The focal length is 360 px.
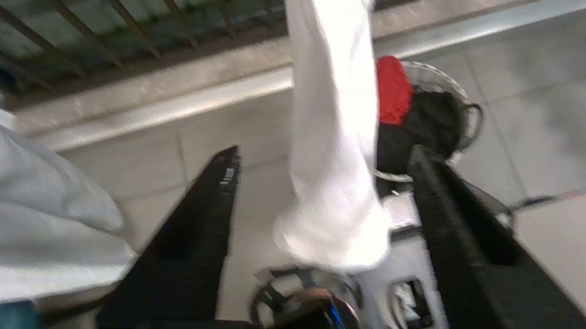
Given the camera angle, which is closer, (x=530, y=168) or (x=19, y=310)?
(x=19, y=310)

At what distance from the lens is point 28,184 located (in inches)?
26.29

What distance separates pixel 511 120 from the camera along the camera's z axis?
1.27 m

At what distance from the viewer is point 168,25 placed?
1.09 meters

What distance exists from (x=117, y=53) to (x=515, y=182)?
138.7cm

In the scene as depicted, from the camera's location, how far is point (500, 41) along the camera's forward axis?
1.34m

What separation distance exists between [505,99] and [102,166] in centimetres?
157.5

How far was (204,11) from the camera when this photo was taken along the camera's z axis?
3.515 ft

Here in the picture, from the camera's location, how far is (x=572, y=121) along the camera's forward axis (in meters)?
1.24

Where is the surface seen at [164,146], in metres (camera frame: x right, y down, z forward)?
(-0.520, -0.073, 1.440)

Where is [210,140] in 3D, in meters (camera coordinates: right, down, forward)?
(-0.330, -0.096, 1.428)

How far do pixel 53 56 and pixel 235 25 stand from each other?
0.56m

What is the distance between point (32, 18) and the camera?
0.96m

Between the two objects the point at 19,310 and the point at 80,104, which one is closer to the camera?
the point at 19,310

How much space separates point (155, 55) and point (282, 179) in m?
0.60

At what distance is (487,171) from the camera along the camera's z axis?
122.6cm

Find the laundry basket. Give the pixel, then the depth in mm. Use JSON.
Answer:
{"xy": [458, 92], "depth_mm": 984}

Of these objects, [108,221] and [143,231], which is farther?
[143,231]

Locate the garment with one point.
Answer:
[333, 133]
